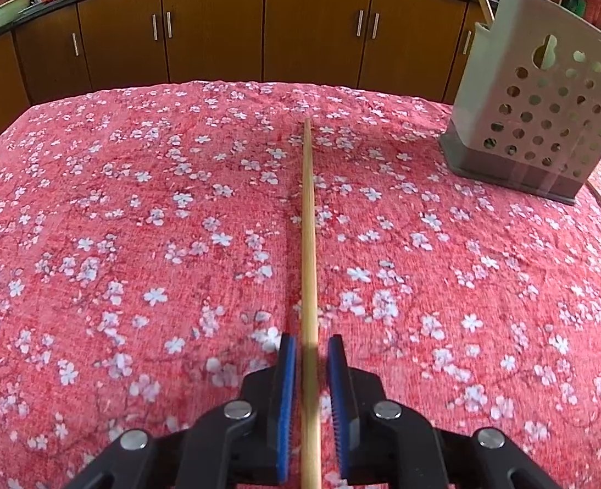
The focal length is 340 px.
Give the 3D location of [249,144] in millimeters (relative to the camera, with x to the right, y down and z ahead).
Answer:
(-35, -68, 221)

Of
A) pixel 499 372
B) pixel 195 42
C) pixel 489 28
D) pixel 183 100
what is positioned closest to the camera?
pixel 499 372

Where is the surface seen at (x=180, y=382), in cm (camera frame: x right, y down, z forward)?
(-4.5, 5.1, 11.3)

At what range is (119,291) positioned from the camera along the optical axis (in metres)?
0.14

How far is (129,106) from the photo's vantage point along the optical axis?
263 mm

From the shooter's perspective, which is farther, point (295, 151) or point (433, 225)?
point (295, 151)

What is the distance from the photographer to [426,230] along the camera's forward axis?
177 millimetres

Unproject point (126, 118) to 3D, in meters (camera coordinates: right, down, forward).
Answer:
(-0.149, -0.109, 0.248)

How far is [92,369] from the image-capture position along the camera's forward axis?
4.40 inches

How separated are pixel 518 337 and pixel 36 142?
15.24 inches

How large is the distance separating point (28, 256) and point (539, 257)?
0.30 meters

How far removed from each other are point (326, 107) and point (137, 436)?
0.26m

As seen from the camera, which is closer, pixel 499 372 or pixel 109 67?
pixel 499 372

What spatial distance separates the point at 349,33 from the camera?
105.2cm

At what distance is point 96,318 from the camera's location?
0.13 metres

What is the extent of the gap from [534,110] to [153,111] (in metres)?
0.29

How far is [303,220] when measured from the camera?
0.565ft

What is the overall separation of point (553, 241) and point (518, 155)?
0.212 feet

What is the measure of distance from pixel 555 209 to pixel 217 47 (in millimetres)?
1225

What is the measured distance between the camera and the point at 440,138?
0.805 ft

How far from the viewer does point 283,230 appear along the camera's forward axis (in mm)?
169

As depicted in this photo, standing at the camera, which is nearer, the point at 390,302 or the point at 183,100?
the point at 390,302

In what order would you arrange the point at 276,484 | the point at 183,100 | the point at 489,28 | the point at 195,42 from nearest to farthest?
the point at 276,484, the point at 489,28, the point at 183,100, the point at 195,42
